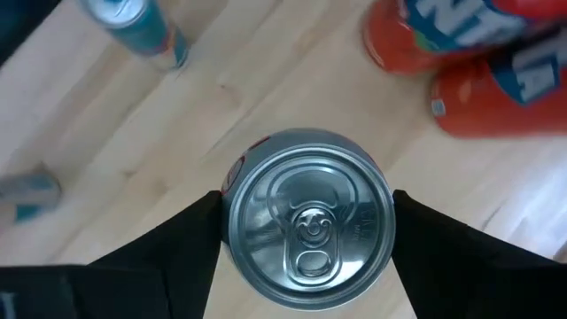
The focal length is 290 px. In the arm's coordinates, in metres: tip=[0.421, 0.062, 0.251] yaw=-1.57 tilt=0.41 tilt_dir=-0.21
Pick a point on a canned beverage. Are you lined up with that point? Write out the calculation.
Canned beverage: at (305, 265)
Going straight down, the gripper lands at: (311, 206)
Offset right in the picture ≈ -0.005 m
Offset up in the picture ≈ -0.016 m
Picture right, in the arm's axes = (cos(yaw), sin(yaw)) = (cos(-1.57), sin(-1.57)) = (0.001, -1.000)
Picture up, in the arm's axes = (-sin(yaw), cos(yaw)) = (1.000, 0.001)
Move = offset right × picture right + offset up × picture up = -0.005 × (0.001, -1.000) + (-0.016) × (1.000, 0.001) = (-0.016, 0.005) m
New position = tip + move = (0.421, 0.062) + (-0.016, 0.005) = (0.405, 0.067) m
Distance to move = √((-0.016)² + 0.005²) = 0.017 m
Lined up (within 0.02 m)? 0.017 < 0.02, so yes
